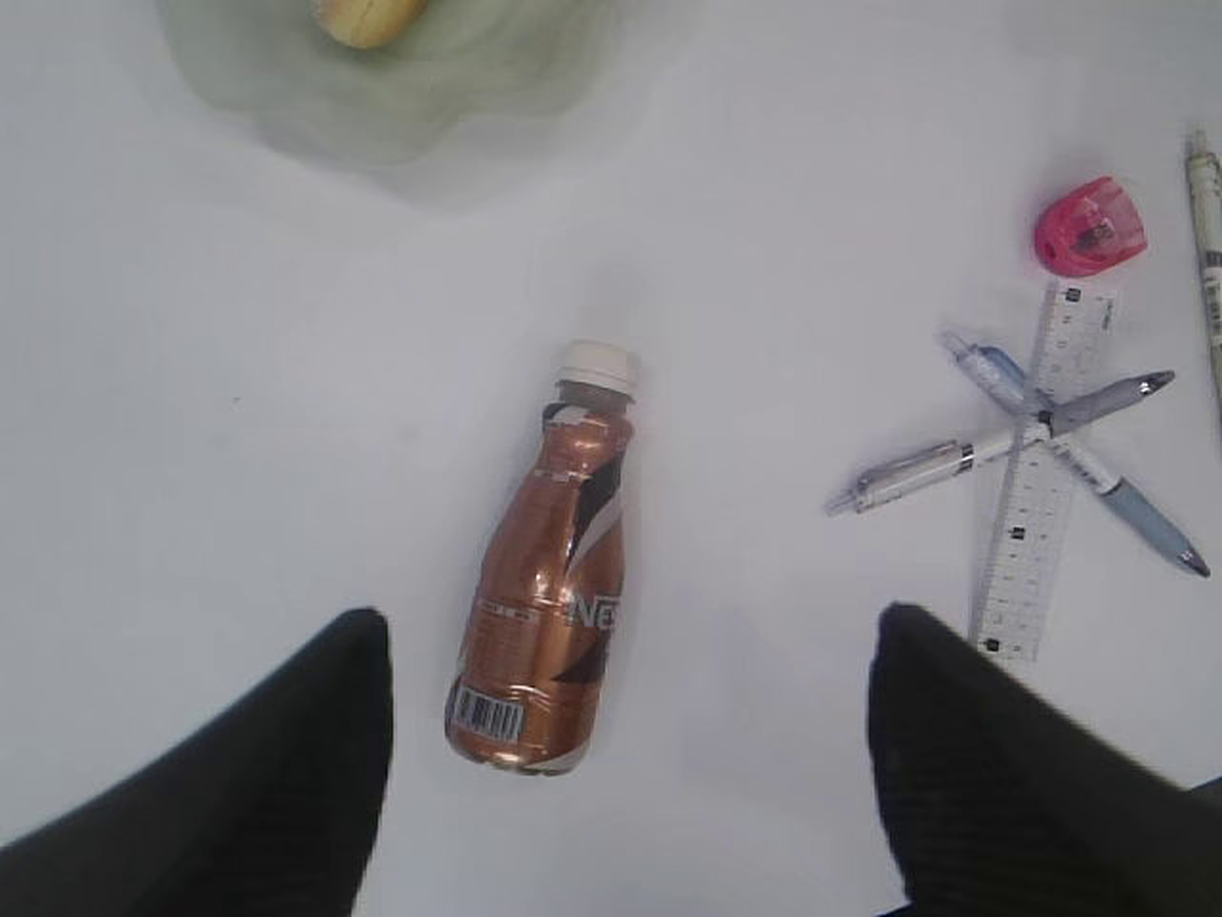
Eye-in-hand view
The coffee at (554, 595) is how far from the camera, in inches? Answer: about 13.8 inches
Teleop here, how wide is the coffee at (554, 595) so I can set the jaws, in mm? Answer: about 54 millimetres
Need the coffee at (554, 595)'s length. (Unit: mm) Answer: about 164 millimetres
